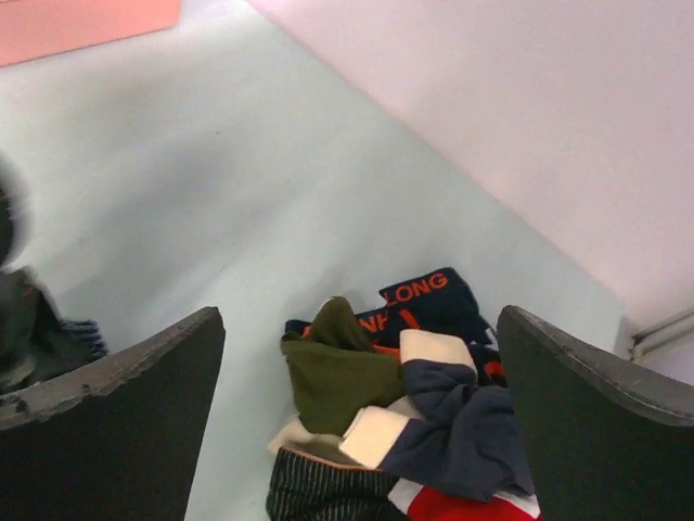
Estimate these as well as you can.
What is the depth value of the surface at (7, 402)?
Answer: 8 cm
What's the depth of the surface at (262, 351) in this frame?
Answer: 44 cm
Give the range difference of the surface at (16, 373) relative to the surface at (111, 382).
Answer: 18 cm
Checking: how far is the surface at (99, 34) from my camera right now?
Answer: 57 cm
